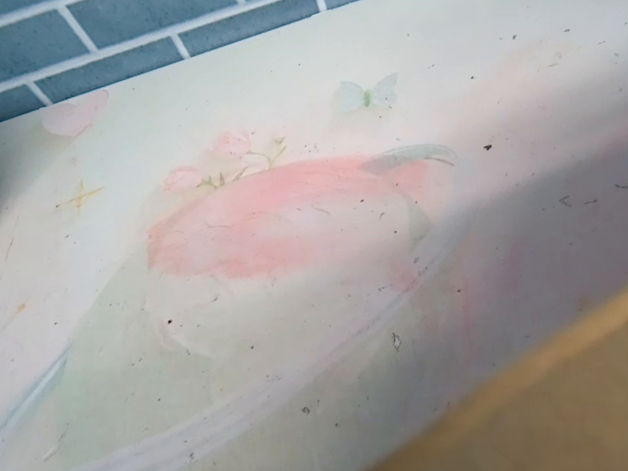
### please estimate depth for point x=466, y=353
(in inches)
7.2 inches

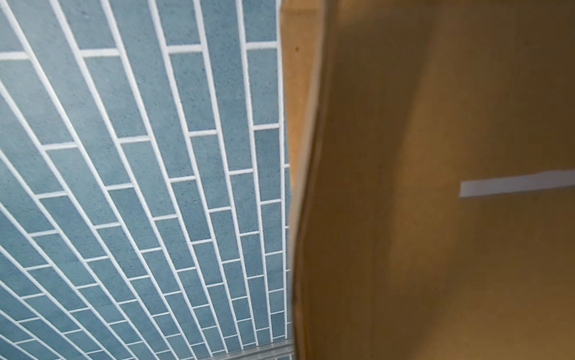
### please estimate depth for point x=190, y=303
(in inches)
23.4 inches

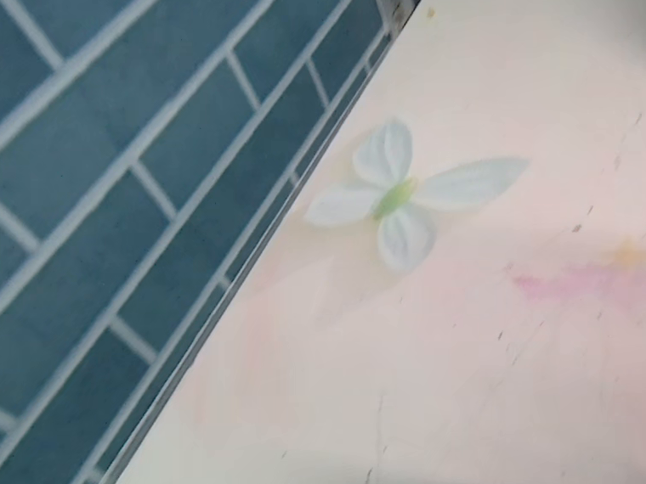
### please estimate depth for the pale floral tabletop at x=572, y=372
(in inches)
7.8 inches

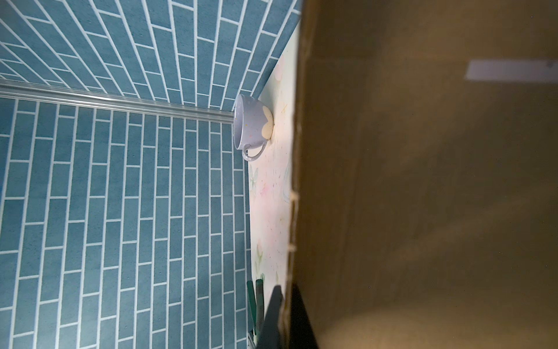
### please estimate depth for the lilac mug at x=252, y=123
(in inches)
17.1 inches

